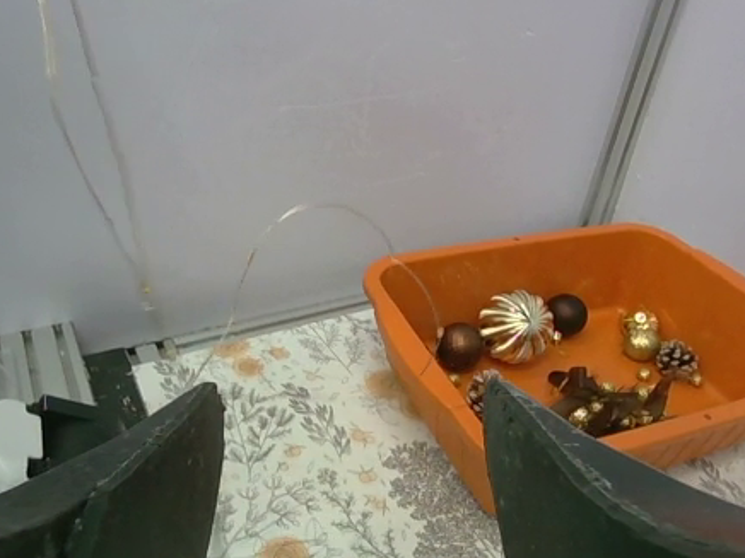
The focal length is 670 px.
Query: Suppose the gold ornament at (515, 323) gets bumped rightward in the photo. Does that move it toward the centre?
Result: No.
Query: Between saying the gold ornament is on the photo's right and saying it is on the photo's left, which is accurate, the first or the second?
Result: The first.
